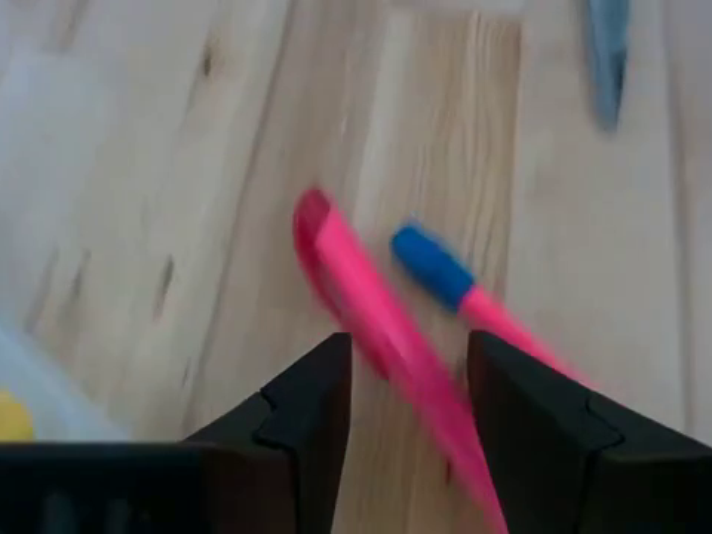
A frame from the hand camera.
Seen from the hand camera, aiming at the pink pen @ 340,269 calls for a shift up.
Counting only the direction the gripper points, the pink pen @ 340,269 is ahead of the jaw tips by 0.8 in.
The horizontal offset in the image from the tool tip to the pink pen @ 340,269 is 0.7 in left.
